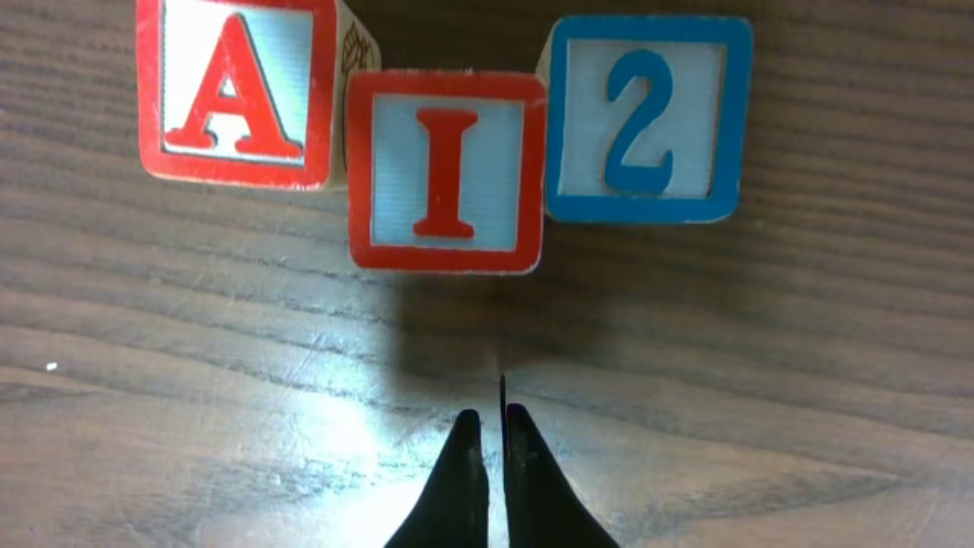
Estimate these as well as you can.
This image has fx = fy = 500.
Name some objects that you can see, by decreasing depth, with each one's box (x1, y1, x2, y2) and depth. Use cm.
red letter block: [349, 72, 546, 274]; 7.5 cm
blue number block: [537, 15, 753, 224]; 7.4 cm
red letter block: [137, 0, 380, 189]; 7.4 cm

